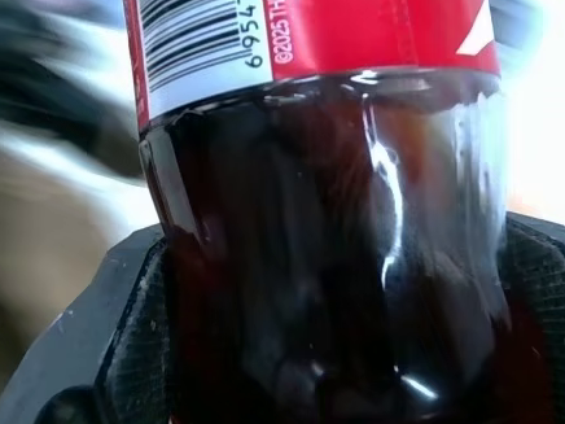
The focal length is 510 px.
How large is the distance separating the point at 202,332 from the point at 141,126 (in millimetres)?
32

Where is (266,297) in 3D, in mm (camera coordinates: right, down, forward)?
(-2, 12, 71)

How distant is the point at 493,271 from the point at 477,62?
1.18 inches

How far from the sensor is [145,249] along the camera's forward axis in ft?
0.268

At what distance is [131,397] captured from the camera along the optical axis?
67 mm

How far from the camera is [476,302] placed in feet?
0.233

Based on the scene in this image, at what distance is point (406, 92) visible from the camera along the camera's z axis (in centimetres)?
6.5

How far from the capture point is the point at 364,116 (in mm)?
64

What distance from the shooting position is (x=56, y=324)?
0.067 meters

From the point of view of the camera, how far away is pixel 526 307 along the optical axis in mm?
78

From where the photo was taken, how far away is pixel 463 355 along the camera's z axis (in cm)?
7.0

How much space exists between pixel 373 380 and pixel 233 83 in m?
0.043

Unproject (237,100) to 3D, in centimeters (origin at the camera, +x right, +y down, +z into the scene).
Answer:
(-0.6, -1.4, 6.4)

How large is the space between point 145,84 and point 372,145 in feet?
0.114

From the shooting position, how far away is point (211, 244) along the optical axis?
73 millimetres

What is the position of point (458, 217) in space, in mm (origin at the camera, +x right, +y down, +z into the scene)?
(24, 1, 71)

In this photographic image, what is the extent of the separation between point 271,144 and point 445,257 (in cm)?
2.8
